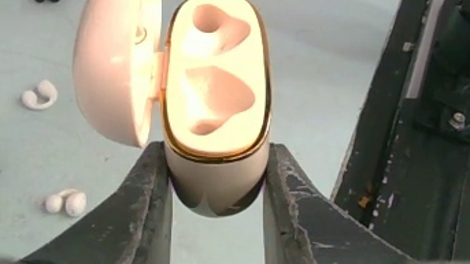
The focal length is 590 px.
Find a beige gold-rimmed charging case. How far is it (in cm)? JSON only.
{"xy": [206, 75], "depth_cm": 12.8}
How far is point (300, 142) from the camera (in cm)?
48.4
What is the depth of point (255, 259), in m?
0.405
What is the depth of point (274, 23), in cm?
58.5
